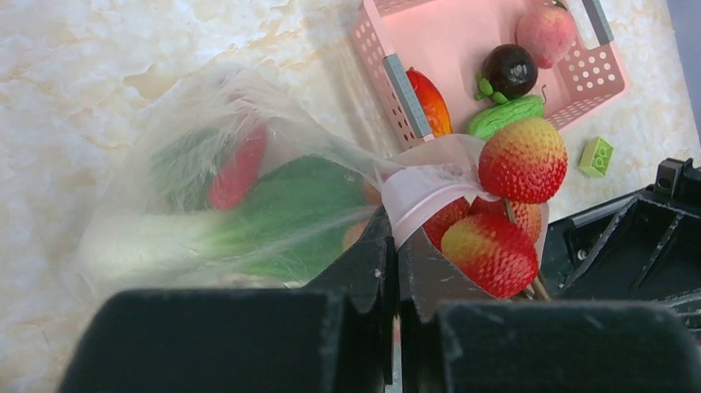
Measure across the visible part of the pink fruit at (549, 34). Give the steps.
Physical size ≈ 6.8 cm
Edges: (529, 12), (566, 53)
Apparent size = sqrt((566 - 529)^2 + (53 - 12)^2) = 55 px
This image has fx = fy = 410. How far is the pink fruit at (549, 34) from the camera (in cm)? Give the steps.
Distance from the camera = focal length * physical size / apparent size = 410 * 6.8 / 55 = 50.7 cm
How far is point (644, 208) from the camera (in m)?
0.209
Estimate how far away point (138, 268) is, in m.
0.305
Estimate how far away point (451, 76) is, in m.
0.489
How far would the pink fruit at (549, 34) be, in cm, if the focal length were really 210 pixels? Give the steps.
Distance from the camera = focal length * physical size / apparent size = 210 * 6.8 / 55 = 26.0 cm
